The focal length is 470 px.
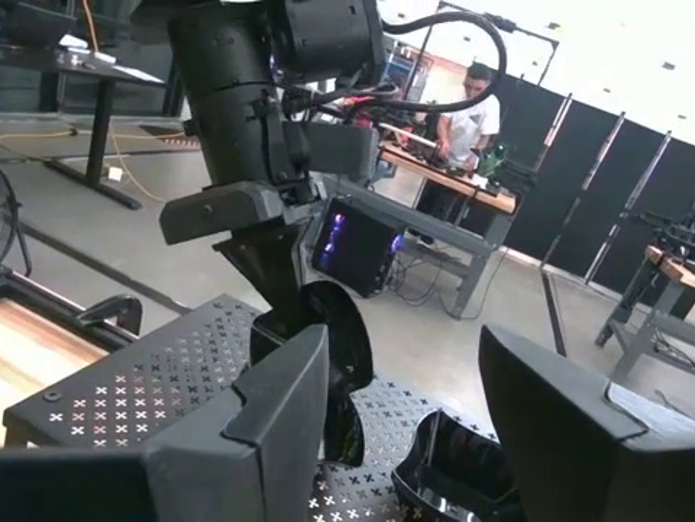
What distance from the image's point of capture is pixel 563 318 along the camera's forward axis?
3707 mm

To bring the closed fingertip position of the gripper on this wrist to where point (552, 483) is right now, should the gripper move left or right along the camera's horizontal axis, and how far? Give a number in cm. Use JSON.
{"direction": "right", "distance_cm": 1.7}

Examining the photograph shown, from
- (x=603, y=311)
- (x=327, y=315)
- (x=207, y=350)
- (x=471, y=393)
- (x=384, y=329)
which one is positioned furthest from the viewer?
(x=603, y=311)

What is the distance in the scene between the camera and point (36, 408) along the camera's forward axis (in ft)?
0.906

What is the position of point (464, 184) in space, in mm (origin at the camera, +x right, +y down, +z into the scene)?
(702, -456, 2782)

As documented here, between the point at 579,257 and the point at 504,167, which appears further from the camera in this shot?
the point at 579,257

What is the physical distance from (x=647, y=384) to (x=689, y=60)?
110.94 inches

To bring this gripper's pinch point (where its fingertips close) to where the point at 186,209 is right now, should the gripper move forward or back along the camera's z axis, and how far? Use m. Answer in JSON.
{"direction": "forward", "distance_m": 0.123}

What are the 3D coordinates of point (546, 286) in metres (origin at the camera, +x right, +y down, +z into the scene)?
(1.921, 0.243, 4.427)

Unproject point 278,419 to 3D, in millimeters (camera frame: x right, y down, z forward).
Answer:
(-10, 22, 66)

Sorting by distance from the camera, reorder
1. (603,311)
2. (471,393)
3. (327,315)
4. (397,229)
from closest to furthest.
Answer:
(327,315) < (471,393) < (397,229) < (603,311)

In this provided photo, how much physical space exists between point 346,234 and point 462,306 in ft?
3.004

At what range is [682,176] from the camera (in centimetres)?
393.5

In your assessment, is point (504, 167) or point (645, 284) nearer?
point (504, 167)

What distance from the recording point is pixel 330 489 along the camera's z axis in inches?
11.44

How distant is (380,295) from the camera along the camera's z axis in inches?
117.63

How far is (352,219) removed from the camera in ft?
9.532

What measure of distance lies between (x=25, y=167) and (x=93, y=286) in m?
1.354

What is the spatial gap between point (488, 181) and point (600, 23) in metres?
2.319

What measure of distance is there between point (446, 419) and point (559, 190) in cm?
456.2

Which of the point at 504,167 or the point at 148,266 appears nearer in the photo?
the point at 148,266

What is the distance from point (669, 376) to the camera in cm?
318.6

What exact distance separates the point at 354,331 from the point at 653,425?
250 millimetres

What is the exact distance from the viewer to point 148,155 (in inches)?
151.92

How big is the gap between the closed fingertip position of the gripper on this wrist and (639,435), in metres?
0.056

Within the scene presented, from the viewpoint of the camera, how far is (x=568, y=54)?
161.61 inches

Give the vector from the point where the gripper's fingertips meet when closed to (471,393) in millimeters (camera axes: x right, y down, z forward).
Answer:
(604, 641, 2199)
